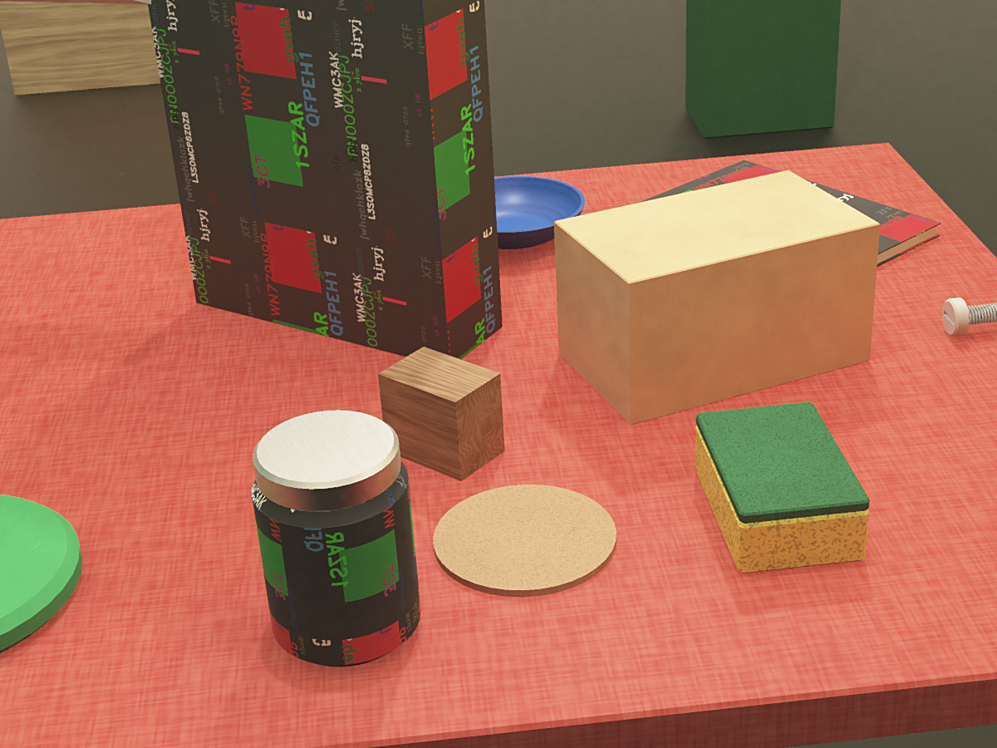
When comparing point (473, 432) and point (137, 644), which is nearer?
point (137, 644)

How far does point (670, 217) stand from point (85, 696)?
1.395 ft

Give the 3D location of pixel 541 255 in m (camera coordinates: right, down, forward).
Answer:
(0.030, -0.083, 1.074)

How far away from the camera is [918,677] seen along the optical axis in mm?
668

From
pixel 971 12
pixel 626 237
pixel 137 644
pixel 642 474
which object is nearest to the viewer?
pixel 137 644

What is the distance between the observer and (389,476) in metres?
0.662

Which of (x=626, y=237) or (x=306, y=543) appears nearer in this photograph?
(x=306, y=543)

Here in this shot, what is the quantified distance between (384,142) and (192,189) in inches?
6.58

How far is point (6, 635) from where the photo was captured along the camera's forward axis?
70.9 centimetres

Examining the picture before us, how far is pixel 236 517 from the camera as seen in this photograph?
0.805 metres

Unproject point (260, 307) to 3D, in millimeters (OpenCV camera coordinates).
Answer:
(-155, -43, 1002)

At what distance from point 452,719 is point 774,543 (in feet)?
0.591

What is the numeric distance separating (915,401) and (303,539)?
391 millimetres

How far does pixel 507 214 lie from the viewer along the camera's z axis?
1129 mm

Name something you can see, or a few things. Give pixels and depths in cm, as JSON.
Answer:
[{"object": "bolt", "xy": [965, 316], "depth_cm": 92.6}, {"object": "block", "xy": [444, 411], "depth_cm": 81.0}]

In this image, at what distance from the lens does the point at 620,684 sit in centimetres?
67.5

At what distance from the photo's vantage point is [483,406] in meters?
0.822

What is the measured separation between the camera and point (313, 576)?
664mm
